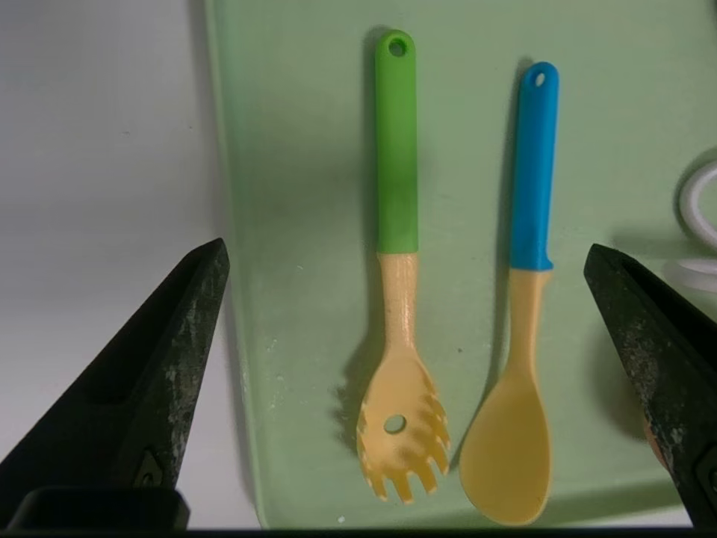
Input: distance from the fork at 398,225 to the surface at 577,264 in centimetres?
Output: about 8.3 cm
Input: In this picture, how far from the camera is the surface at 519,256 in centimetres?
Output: about 18.8 cm
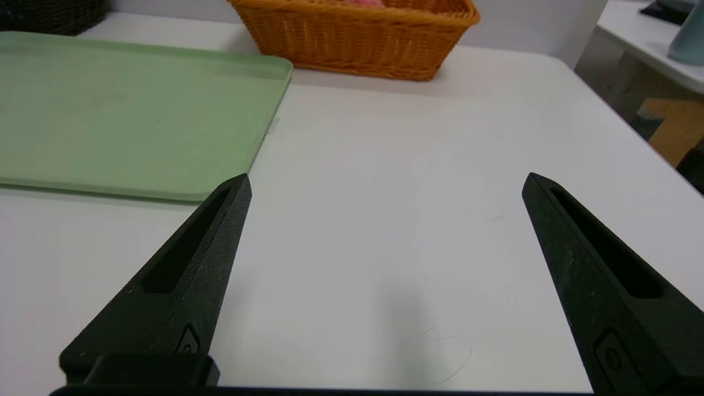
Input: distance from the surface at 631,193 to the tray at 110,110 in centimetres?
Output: about 49.3 cm
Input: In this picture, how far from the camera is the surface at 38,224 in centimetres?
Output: about 23.5 cm
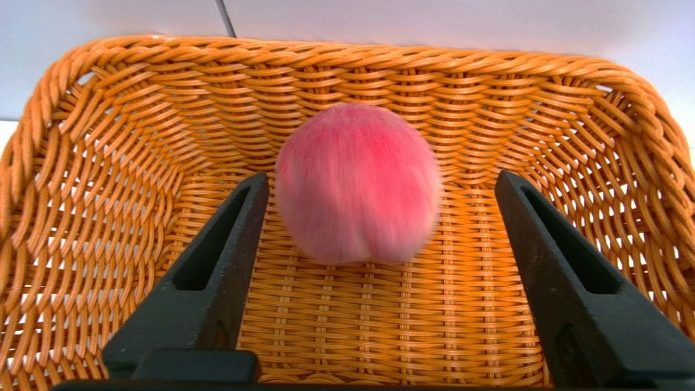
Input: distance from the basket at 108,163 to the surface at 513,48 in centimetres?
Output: about 21.9 cm
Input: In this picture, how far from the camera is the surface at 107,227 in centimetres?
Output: about 18.2 cm
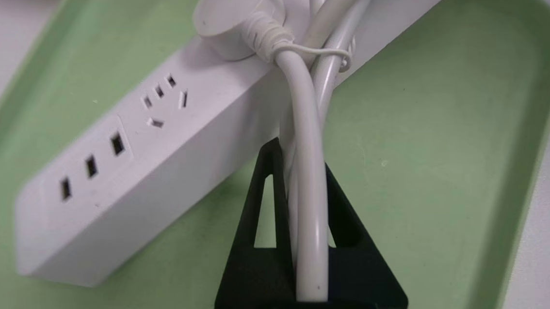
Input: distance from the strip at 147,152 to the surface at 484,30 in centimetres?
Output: about 20.1 cm
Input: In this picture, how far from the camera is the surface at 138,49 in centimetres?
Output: about 17.9 cm
